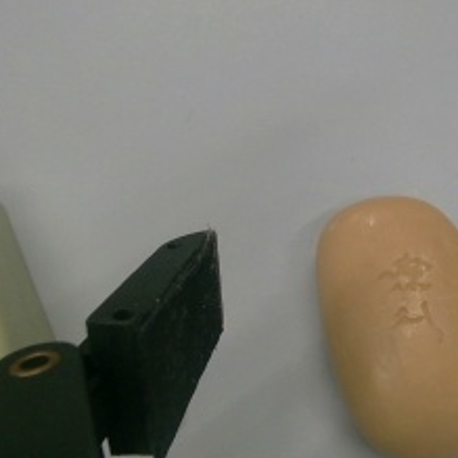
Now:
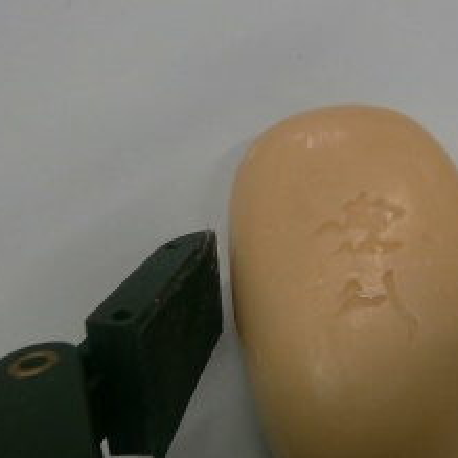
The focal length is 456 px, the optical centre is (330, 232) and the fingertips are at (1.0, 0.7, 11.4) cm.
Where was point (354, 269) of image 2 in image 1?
[403, 300]
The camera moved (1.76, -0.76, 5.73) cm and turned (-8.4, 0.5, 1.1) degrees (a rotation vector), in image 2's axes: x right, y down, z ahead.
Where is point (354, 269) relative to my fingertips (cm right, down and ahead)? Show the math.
Match in image 1: (403, 300)
Lens distortion: small
Without the rotation = (403, 300) rotated by (8.4, -0.5, -1.1) degrees = (399, 231)
Parallax in x = 399 - 354 = 45 px
Pixels from centre = 399 - 330 = 69 px
Depth = (focal length · move right - pixels from centre · move ahead) / parallax = (456 · 1.76 - 69 · 5.73) / 45 = (802.56 - 395.37) / 45 = 407.19 / 45 = 9.0 cm
Right of the camera = (x - centre x) · depth / focal length = (354 - 330) · 9.0 / 456 = 0.5 cm
Down from the camera = (y - centre y) · depth / focal length = (269 - 232) · 9.0 / 456 = 0.7 cm
From the fingertips = (right, down, depth) - fingertips = (0.5, 0.7, 9.0) - (1.0, 0.7, 11.4) = (-0.5, 0.0, -2.4) cm
Is that point where the fingertips would close? yes
